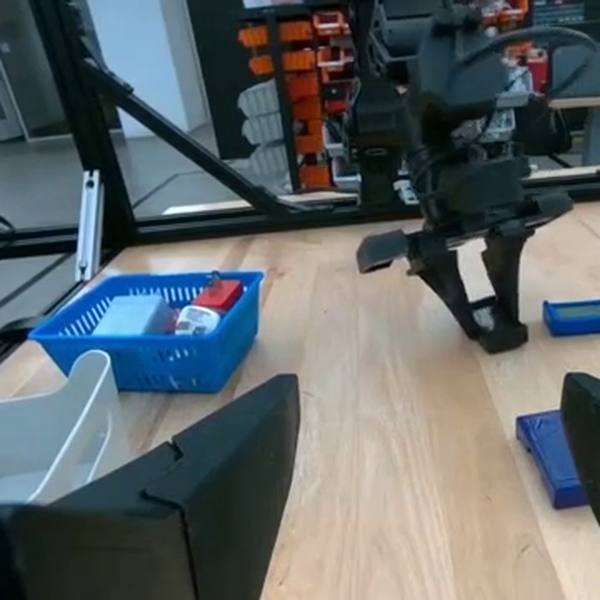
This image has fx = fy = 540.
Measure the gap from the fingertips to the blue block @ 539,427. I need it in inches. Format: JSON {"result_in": 9.0}
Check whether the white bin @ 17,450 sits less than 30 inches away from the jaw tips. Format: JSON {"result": true}
